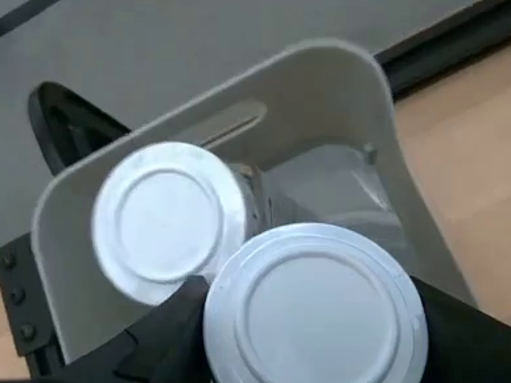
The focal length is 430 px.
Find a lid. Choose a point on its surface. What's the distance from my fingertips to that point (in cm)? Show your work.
Where the fingertips would meet: at (304, 302), depth: about 11.0 cm
Lid: at (316, 320), depth: about 8.0 cm
Forward = object depth - fingertip depth = 8.0 - 11.0 = -3.0 cm
Right of the fingertips: about -0.1 cm
Down from the fingertips: about -0.2 cm
Straight-line distance = sqrt(forward^2 + right^2 + down^2) = sqrt((-3.0)^2 + (-0.1)^2 + (-0.2)^2) = 3.0 cm
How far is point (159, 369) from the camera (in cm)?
6.4
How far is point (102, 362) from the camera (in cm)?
6.4
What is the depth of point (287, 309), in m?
0.081
